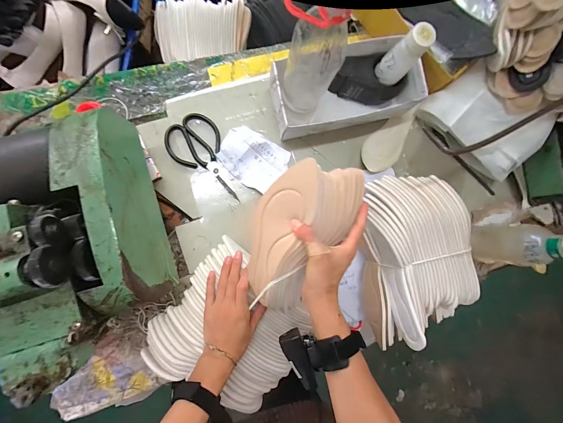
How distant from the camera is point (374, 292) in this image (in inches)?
19.03

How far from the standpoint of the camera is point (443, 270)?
17.61 inches

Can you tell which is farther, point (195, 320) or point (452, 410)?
point (452, 410)

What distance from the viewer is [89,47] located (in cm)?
65.5

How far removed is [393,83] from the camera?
0.529 meters

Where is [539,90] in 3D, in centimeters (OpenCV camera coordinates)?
(47.9, -22.4, 49.5)

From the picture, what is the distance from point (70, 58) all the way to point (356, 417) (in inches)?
35.12

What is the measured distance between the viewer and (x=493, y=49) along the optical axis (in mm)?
485

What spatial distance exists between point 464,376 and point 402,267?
130.2cm

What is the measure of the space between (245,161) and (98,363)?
18.26 inches

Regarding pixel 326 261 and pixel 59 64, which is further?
pixel 59 64

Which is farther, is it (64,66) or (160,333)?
(64,66)

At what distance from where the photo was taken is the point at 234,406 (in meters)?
0.458

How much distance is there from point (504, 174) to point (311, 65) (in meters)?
0.514

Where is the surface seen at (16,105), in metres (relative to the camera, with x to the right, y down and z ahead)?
(-0.494, -0.198, 0.497)

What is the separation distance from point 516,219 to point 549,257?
0.242m

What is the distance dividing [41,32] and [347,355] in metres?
0.874

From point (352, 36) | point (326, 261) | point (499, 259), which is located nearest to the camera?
point (326, 261)

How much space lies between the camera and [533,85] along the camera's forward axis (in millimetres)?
486

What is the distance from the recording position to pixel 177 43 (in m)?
0.647

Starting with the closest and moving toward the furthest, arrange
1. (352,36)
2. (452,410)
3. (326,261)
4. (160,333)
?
(326,261) < (160,333) < (352,36) < (452,410)

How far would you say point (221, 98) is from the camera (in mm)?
535

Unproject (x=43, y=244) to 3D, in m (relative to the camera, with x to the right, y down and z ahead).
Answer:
(-0.229, 0.032, 0.257)
